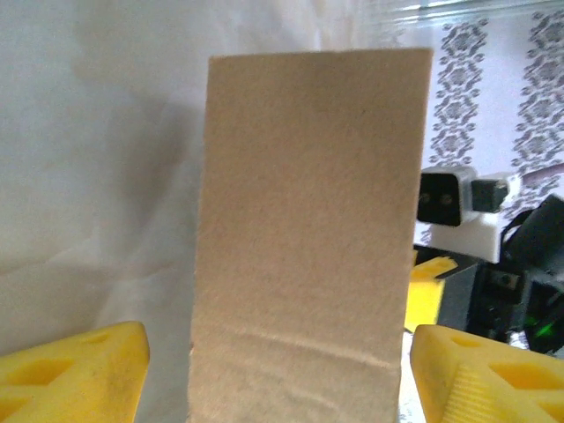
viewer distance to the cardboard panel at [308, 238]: 7.5cm
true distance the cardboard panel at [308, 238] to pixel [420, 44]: 70.8cm
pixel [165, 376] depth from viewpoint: 12.2cm
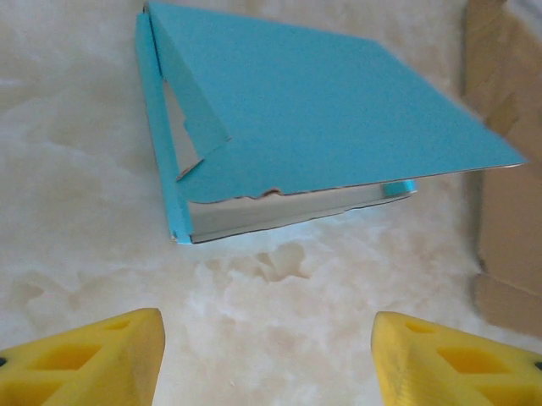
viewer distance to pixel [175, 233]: 18.5cm
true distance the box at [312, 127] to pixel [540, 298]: 43.1cm
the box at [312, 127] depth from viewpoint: 14.5cm
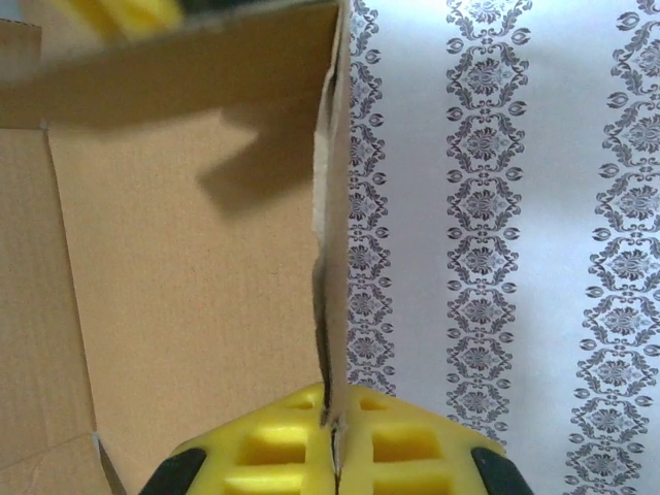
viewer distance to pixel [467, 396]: 48.1cm
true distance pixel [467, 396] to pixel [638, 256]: 23.5cm
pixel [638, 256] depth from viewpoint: 37.5cm
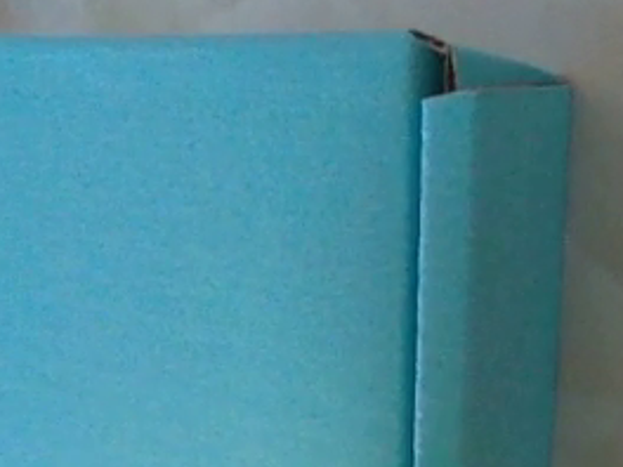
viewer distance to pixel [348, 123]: 8.9cm
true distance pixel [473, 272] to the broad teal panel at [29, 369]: 7.1cm
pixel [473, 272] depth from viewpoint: 8.3cm
